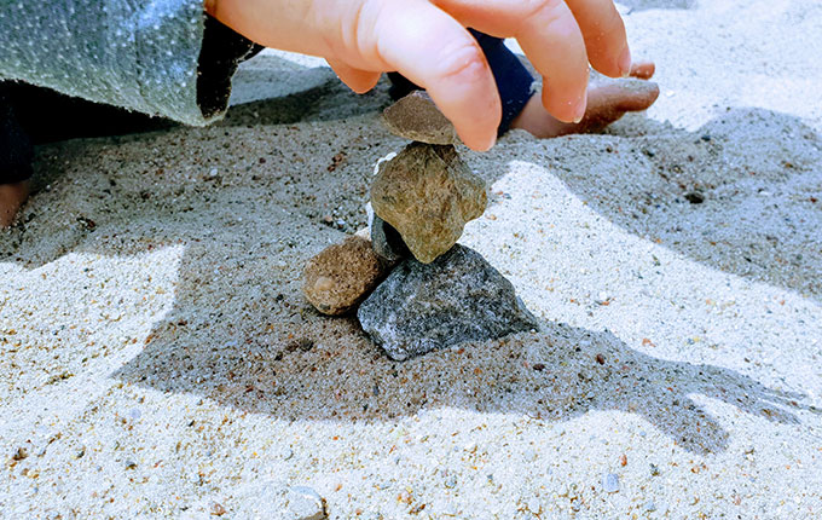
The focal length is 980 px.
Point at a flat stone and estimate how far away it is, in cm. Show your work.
Location: (441, 305)
Edges: (357, 315), (521, 300)
Apparent size = √((521 - 357)² + (315 - 300)²) = 165 px
Real size ≈ 4.1 cm
Depth = focal length × real size / apparent size = 980 × 4.1 / 165 = 24.4 cm
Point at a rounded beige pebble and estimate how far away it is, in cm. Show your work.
Location: (342, 276)
Edges: (308, 300), (375, 253)
Apparent size = √((375 - 308)² + (300 - 253)²) = 82 px
Real size ≈ 2.1 cm
Depth = focal length × real size / apparent size = 980 × 2.1 / 82 = 25.1 cm
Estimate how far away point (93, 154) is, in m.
0.345
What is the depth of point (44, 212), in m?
0.318
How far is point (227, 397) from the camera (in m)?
0.238
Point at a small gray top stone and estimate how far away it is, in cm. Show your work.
Location: (420, 120)
Edges: (387, 108), (458, 138)
Apparent size = √((458 - 387)² + (138 - 108)²) = 77 px
Real size ≈ 1.8 cm
Depth = focal length × real size / apparent size = 980 × 1.8 / 77 = 22.9 cm
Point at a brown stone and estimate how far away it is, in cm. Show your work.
Location: (428, 197)
Edges: (403, 150), (452, 244)
Apparent size = √((452 - 403)² + (244 - 150)²) = 106 px
Real size ≈ 2.6 cm
Depth = focal length × real size / apparent size = 980 × 2.6 / 106 = 24.0 cm
